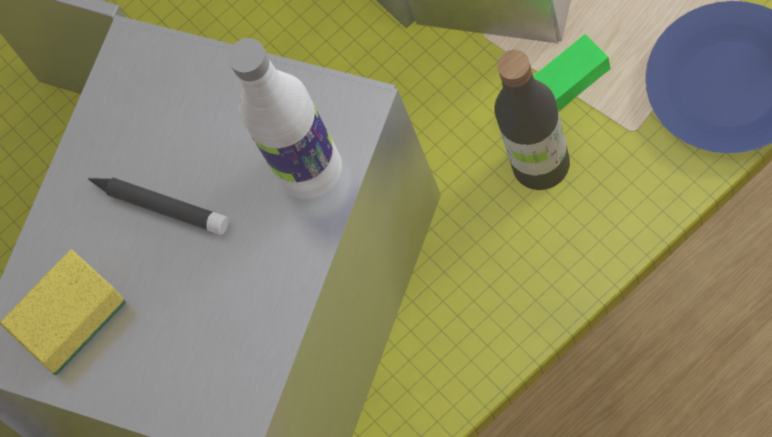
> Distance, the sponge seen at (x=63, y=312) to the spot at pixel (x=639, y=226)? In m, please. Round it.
0.6
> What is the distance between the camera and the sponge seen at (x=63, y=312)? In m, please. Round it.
1.7
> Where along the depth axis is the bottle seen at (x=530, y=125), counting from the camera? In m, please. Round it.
1.8
